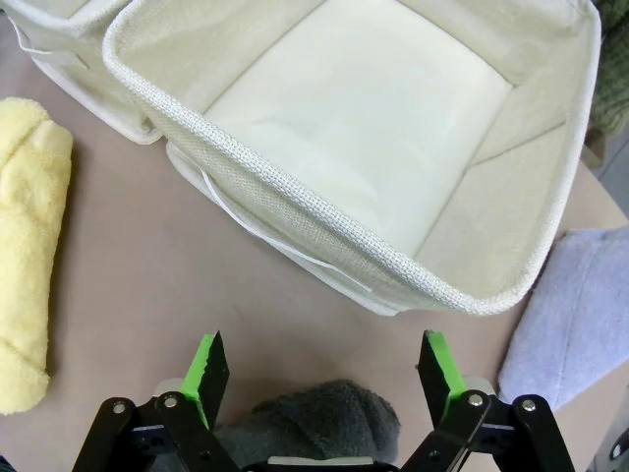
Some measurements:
1. Is the spot at 128,129 farther from the camera than the spot at 426,33, or is it the other way around?
spot at 426,33
2. Is the spot at 508,159 farther from the camera than the spot at 280,417, or is it the other way around?
spot at 508,159
3. Is the spot at 392,396 farther from the camera than the spot at 514,83, or is it the other way around?
spot at 514,83
4. The spot at 545,285 — depth (metres)? Leave out the unit.
0.255
5. Using depth, how far is the spot at 426,33 from the spot at 514,83 (metres)? Leave out the unit.
0.104
6. Give the 3D distance separating the spot at 545,285 and the spot at 392,396. [metres] Leave out the unit.
0.158
